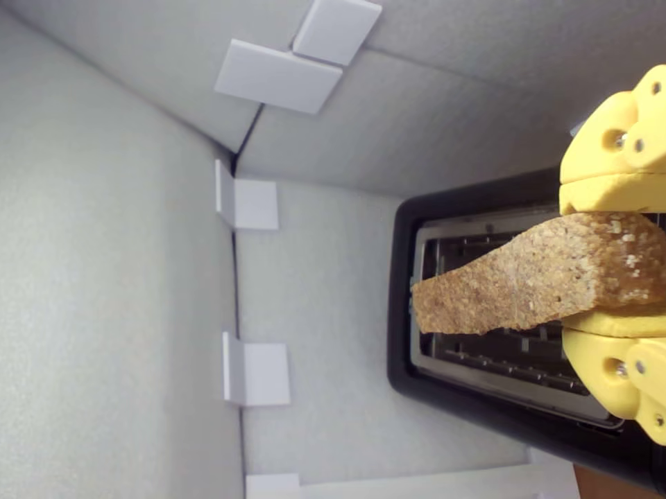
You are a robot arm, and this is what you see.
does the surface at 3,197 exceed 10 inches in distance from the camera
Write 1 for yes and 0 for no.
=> 1
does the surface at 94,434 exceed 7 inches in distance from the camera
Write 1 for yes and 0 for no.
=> 1
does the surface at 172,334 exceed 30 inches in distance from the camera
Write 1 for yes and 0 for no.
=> 0
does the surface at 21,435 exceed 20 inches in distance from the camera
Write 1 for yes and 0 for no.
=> 0
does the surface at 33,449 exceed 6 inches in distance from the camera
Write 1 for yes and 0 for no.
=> 1
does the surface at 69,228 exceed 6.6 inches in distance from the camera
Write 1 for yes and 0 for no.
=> 1
